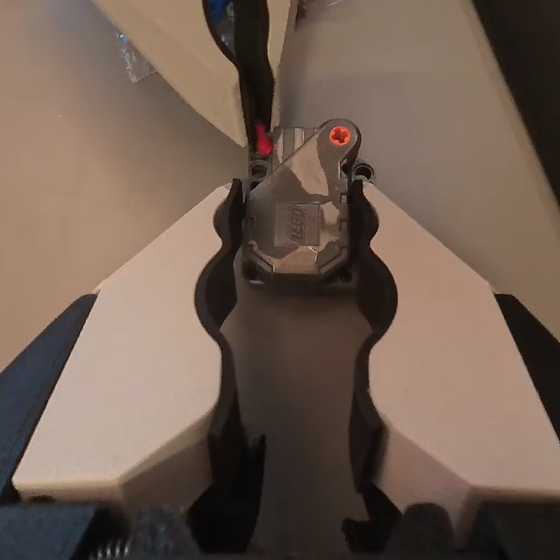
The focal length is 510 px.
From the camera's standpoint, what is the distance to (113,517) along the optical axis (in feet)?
0.217

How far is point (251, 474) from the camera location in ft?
0.490

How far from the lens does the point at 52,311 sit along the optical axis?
0.531 feet

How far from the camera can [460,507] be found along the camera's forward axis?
0.064m

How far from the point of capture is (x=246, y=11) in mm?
129

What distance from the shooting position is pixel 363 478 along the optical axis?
7.8 centimetres
